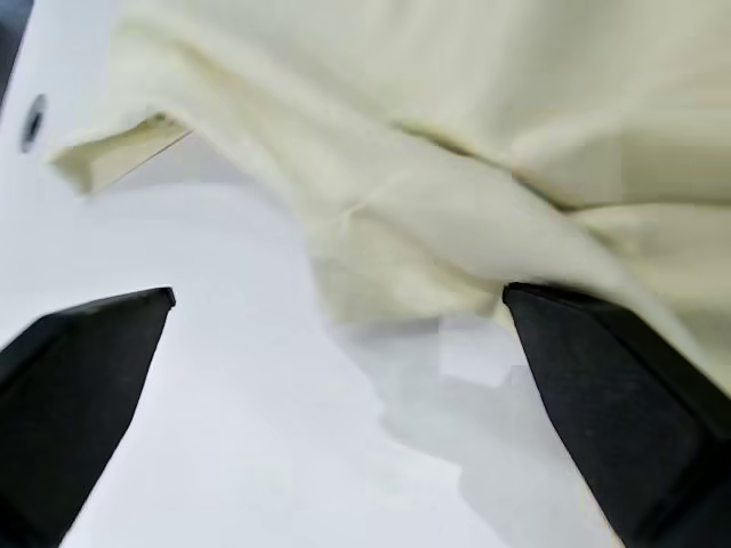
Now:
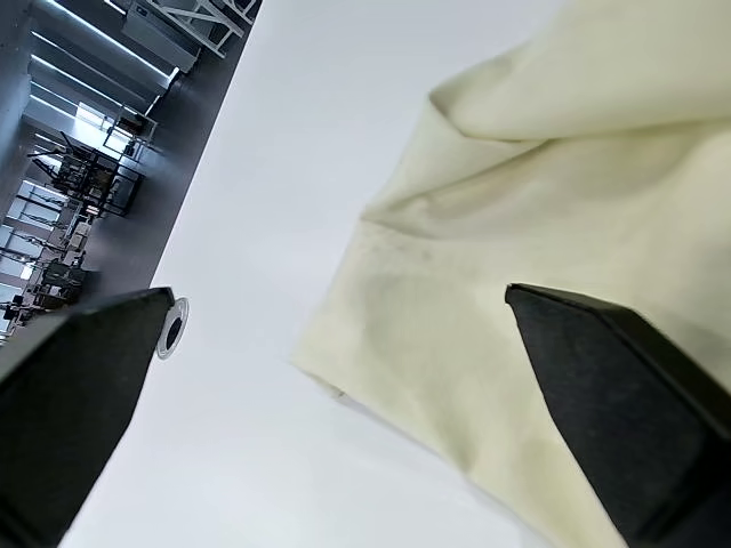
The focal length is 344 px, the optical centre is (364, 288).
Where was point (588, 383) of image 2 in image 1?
on the gripper
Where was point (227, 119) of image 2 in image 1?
out of view
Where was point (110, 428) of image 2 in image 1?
on the gripper
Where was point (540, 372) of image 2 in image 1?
on the gripper
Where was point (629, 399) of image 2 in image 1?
on the gripper
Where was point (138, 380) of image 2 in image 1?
on the gripper
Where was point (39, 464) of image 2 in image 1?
on the gripper
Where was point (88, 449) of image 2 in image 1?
on the gripper
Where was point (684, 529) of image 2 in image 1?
on the gripper
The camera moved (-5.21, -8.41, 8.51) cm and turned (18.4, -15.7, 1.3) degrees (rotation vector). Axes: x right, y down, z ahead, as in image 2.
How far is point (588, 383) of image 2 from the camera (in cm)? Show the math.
Same point in image 1: it moves with the camera, so can't triangulate
Depth by eye ≈ 6.4 cm
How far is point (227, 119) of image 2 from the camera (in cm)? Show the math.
Same point in image 1: out of view, so can't triangulate
Depth by eye ≈ 53.4 cm
